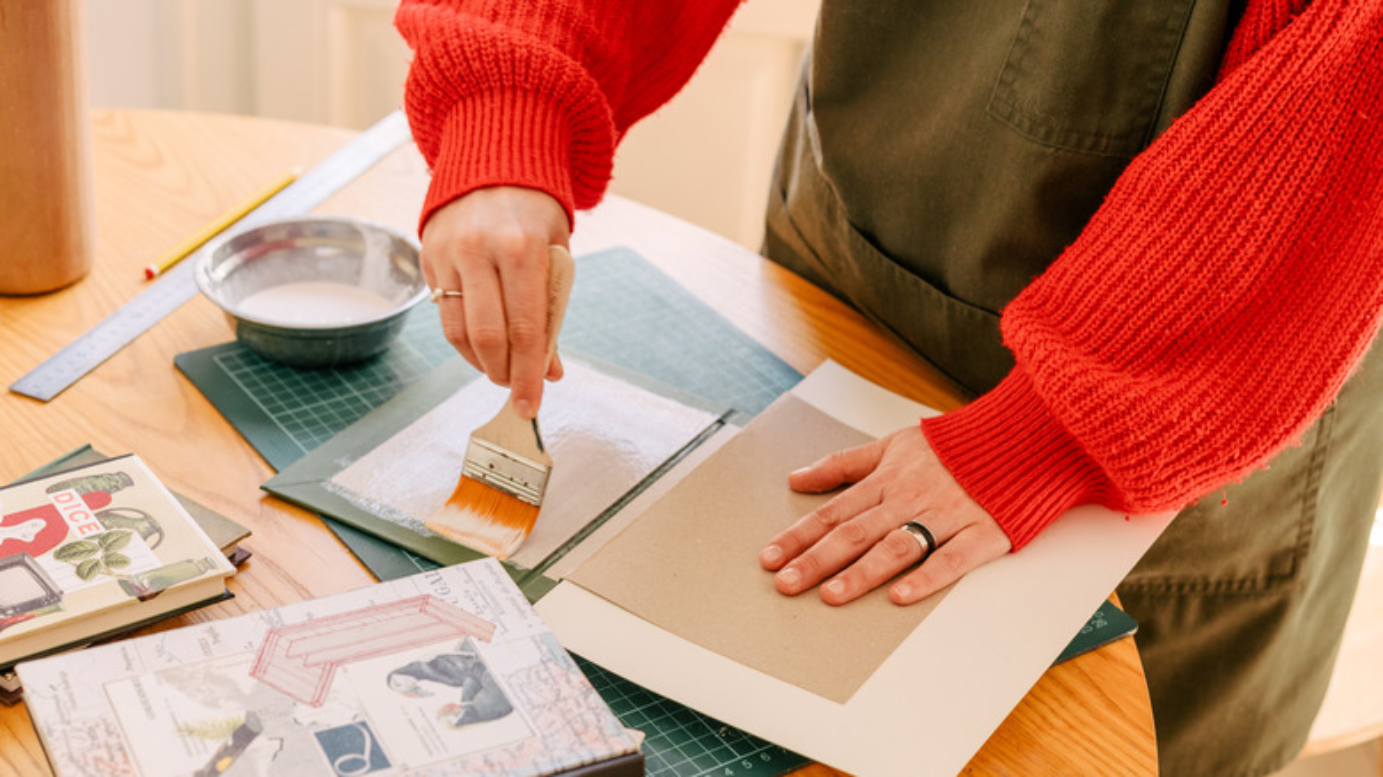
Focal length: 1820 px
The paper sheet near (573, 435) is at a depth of 3.8ft.
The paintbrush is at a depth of 3.5ft.
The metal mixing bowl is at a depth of 4.1ft.
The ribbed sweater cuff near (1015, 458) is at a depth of 3.5ft.
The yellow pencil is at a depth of 4.3ft.
